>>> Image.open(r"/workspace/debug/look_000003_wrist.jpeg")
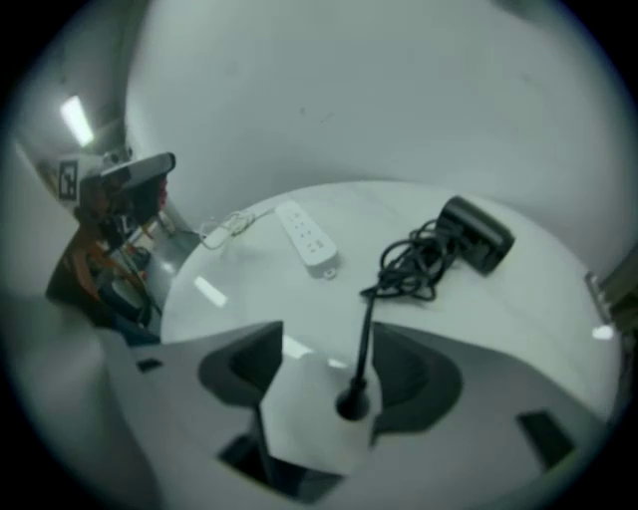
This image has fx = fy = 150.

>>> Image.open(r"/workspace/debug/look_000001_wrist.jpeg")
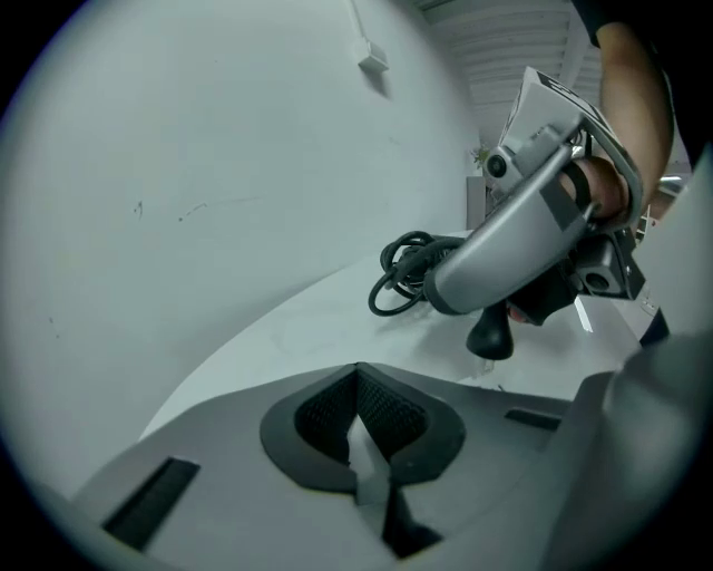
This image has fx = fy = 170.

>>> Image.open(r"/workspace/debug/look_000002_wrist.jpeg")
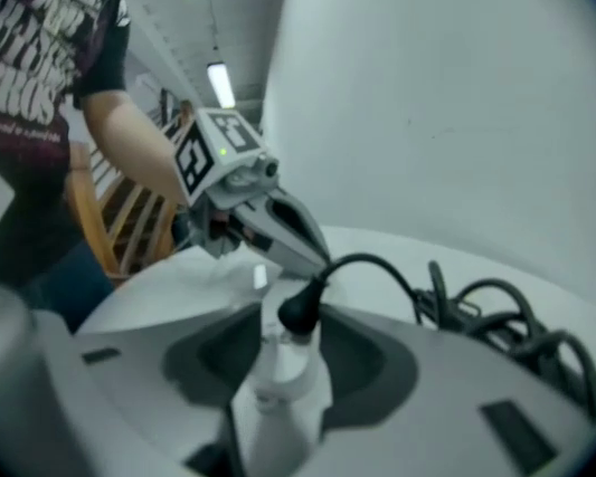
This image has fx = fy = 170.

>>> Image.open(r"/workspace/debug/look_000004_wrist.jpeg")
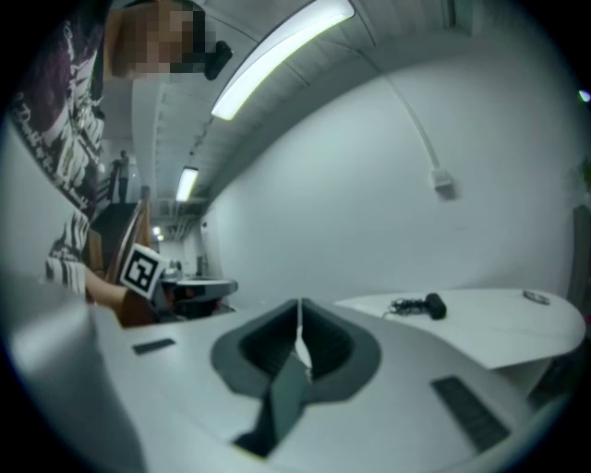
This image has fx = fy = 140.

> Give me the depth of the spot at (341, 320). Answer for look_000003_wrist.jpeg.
164 mm
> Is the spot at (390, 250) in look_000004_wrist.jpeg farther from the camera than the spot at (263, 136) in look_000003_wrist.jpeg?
yes
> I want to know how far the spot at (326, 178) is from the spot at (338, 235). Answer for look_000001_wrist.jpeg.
120 mm
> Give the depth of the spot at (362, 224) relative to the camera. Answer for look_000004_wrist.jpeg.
797 mm
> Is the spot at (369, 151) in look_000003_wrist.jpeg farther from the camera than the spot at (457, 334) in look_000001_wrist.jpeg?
yes
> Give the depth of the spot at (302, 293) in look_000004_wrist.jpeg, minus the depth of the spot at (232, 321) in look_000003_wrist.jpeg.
949 mm
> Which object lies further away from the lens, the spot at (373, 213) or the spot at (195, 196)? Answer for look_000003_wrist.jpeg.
the spot at (195, 196)
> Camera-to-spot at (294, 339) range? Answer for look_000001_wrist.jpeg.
198 mm
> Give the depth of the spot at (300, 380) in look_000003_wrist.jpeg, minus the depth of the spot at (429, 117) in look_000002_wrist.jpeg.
-88 mm
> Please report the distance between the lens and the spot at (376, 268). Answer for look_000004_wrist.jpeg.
755 mm
